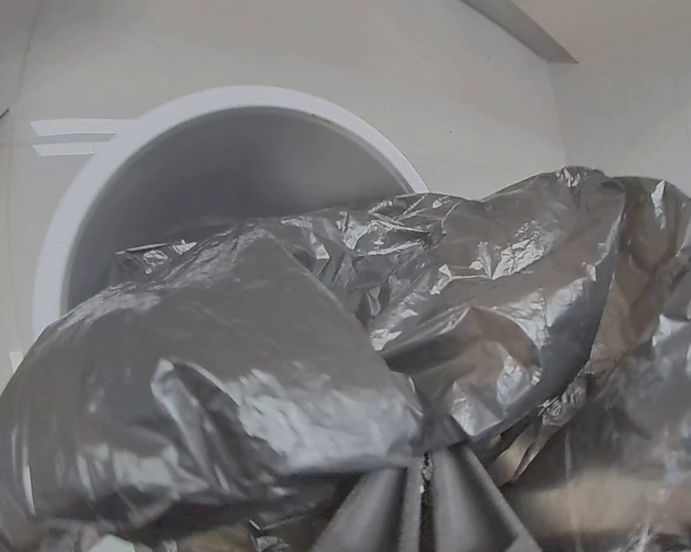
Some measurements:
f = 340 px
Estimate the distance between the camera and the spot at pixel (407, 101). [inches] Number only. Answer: 20.7
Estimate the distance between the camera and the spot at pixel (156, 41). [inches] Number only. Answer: 12.5
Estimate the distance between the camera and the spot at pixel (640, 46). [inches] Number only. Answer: 23.8
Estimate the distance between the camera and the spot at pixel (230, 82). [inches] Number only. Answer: 14.6
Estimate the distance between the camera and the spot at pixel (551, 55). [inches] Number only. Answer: 33.2
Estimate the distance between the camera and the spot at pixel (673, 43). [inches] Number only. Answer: 20.3
